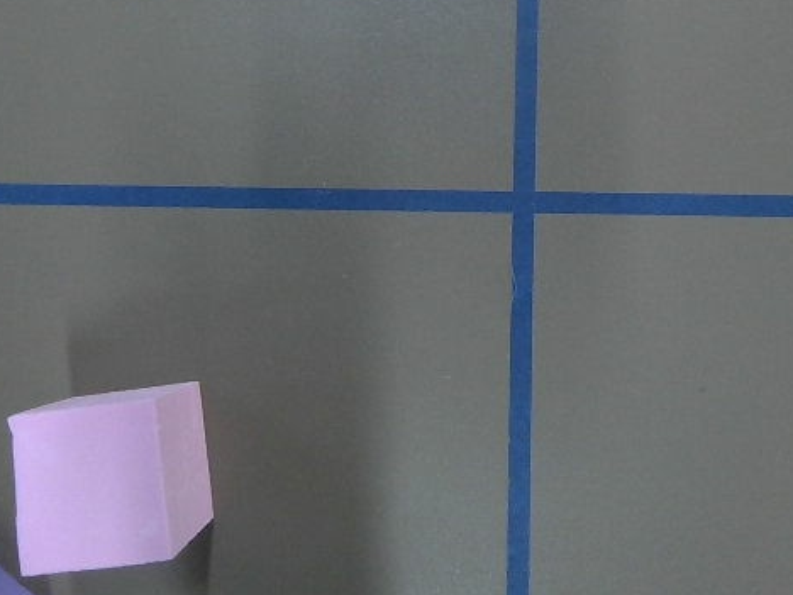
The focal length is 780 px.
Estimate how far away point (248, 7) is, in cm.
37.4
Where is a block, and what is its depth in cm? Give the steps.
Position in the image: (109, 465)
Edges: (15, 490), (207, 468)
Size in pixels = √((207 - 15)² + (490 - 468)²) = 193 px
Actual size ≈ 7.9 cm
Distance = focal length · actual size / size in pixels = 780 · 7.9 / 193 = 31.9 cm
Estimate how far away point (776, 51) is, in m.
0.361
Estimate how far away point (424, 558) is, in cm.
35.8
